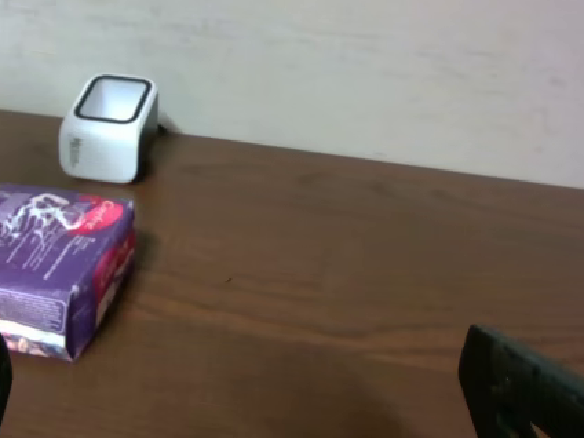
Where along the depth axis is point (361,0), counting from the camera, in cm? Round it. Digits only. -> 50
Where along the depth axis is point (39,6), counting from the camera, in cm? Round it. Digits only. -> 51
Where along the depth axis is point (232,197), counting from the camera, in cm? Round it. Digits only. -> 47
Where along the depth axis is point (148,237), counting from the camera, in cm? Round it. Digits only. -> 39
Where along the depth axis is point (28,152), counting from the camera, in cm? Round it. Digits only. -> 49
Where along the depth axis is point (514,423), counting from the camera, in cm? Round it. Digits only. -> 9
